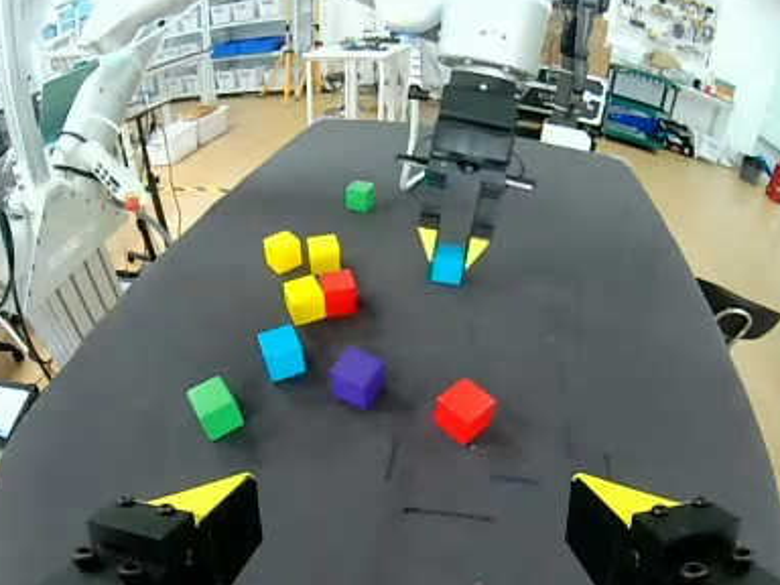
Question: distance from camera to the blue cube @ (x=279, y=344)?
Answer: 32.1 cm

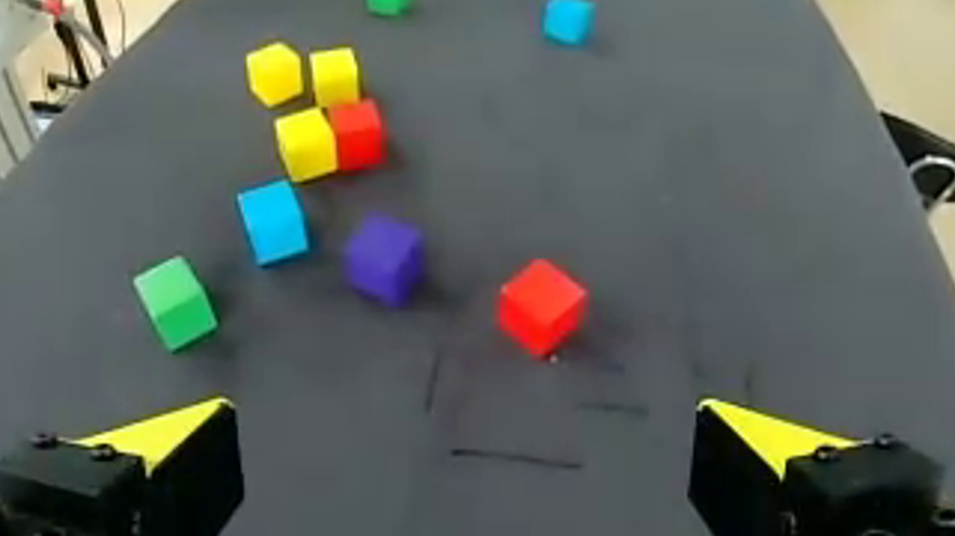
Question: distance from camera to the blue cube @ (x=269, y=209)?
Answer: 32.1 cm

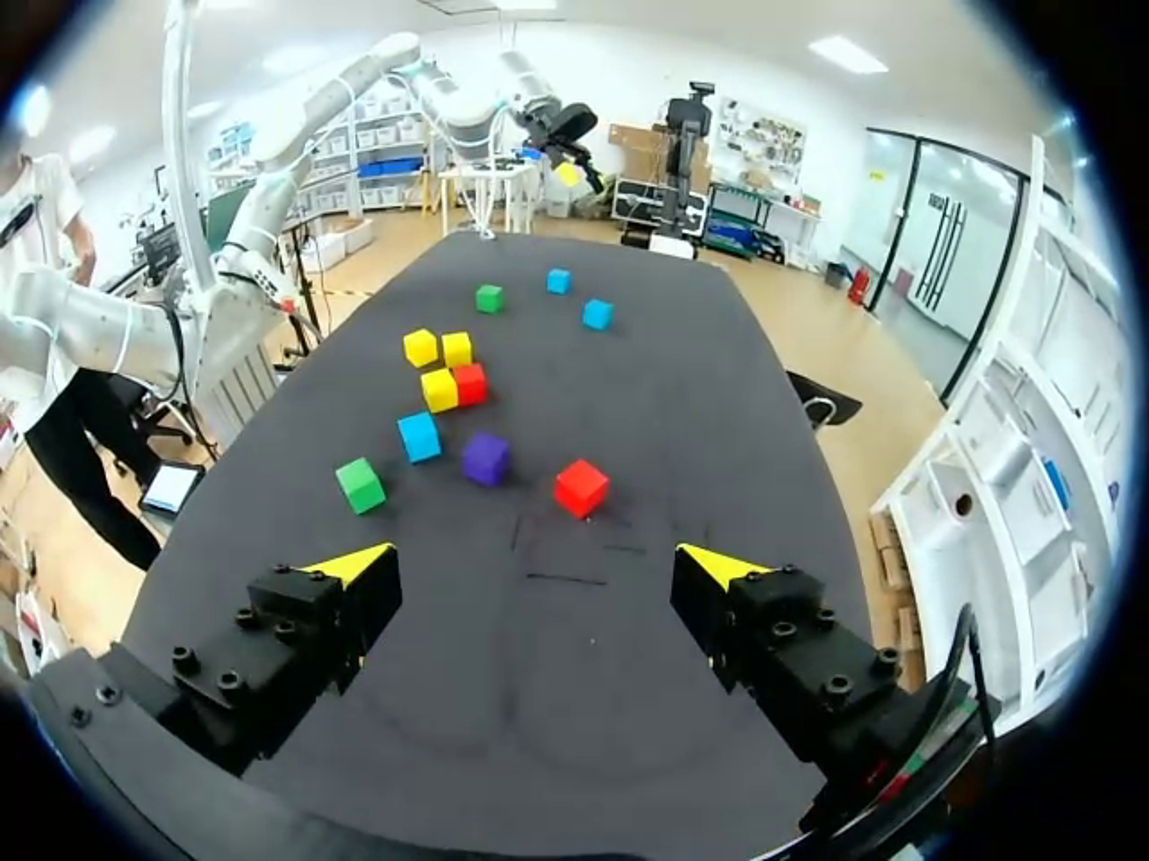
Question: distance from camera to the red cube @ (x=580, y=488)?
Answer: 29.0 cm

